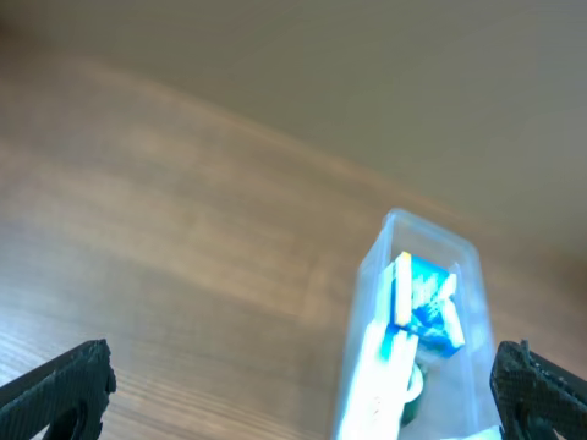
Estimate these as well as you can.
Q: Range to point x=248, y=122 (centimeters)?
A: 72.3 centimeters
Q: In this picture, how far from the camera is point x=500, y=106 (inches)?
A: 24.9 inches
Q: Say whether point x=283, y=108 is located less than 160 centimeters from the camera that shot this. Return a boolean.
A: true
